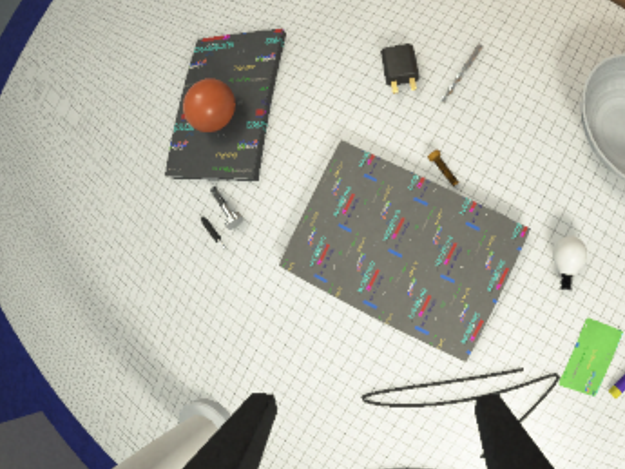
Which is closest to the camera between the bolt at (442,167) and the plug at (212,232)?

The bolt

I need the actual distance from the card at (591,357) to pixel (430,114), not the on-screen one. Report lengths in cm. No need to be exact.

Approximately 34 cm

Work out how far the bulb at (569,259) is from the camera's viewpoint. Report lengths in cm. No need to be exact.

Approximately 32 cm

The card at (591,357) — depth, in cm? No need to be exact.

Approximately 34 cm

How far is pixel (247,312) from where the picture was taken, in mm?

Approximately 472 mm

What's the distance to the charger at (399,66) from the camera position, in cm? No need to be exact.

Approximately 41 cm

